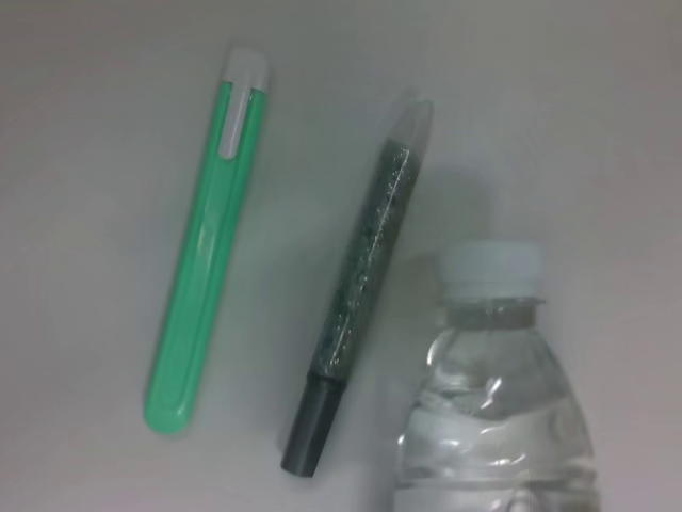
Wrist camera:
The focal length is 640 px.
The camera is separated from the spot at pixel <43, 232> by 21.8 centimetres.
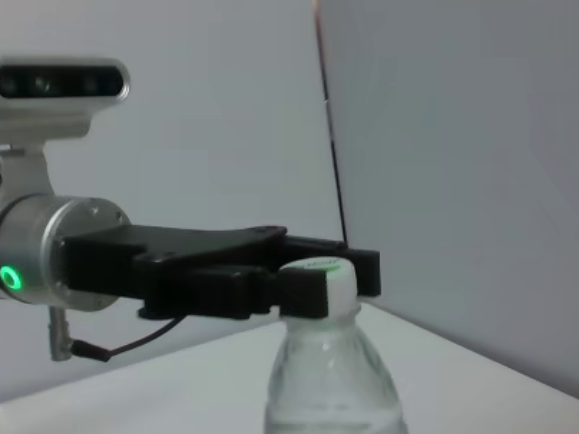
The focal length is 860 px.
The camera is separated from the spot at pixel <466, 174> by 77.2 centimetres.
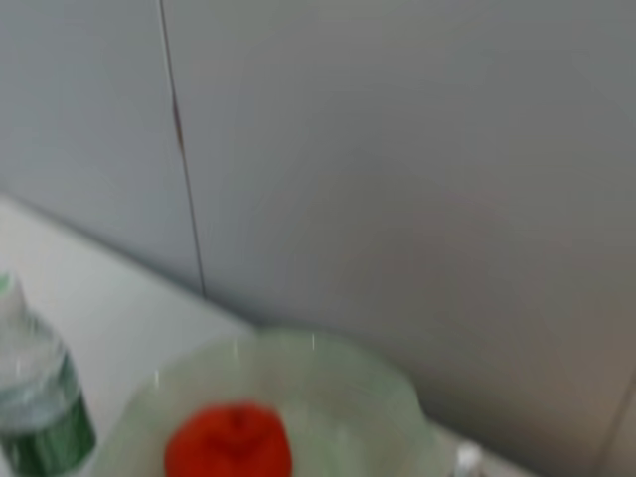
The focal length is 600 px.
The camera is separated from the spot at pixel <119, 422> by 46.3 centimetres.
